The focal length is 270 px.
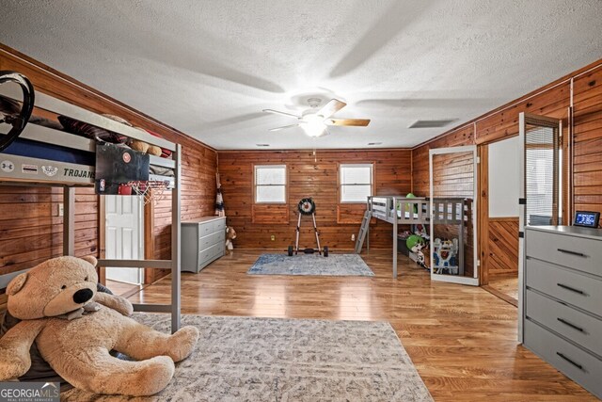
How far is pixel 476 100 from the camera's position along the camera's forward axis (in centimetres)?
310

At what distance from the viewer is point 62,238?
100 inches

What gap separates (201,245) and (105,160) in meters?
3.10

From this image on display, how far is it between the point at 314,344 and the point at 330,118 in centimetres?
255

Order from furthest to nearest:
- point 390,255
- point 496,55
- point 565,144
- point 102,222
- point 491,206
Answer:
point 390,255, point 491,206, point 102,222, point 565,144, point 496,55

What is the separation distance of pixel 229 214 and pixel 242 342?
4.36 meters

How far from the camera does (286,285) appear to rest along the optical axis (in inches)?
148

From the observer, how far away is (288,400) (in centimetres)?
163

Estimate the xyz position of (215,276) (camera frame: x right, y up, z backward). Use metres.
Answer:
(-1.34, -1.18, -4.20)

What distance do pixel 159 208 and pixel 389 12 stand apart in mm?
3969

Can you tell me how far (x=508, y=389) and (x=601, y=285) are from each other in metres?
0.88

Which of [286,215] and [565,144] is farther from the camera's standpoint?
[286,215]

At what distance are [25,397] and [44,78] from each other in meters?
2.40

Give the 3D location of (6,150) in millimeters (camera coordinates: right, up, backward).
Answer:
(-1242, 214, -1122)

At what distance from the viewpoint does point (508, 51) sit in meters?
2.03

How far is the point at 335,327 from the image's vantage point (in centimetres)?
254

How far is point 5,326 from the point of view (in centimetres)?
168

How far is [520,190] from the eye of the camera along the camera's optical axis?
87.7 inches

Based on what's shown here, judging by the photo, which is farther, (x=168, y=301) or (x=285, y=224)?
(x=285, y=224)

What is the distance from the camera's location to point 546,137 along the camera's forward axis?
251 cm

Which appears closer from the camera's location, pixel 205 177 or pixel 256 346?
pixel 256 346

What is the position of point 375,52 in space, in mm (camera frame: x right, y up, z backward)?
(572, 1137, -2039)

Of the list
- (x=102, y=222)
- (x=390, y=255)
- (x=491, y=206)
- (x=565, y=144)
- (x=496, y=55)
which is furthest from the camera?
(x=390, y=255)
